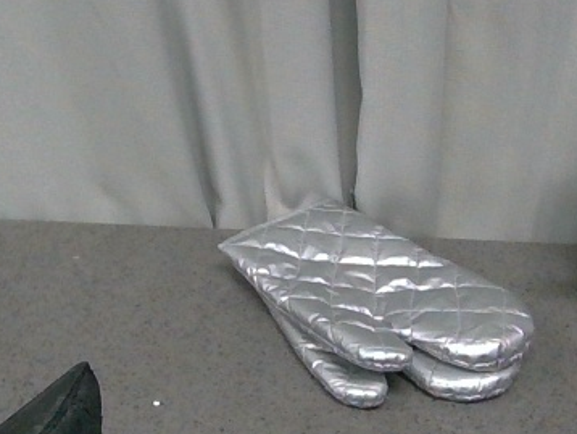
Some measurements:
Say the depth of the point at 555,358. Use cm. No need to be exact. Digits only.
54
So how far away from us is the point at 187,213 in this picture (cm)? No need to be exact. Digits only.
71
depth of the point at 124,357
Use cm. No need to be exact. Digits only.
53
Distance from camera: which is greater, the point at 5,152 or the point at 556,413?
point at 5,152
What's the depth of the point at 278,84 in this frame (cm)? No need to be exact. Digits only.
63
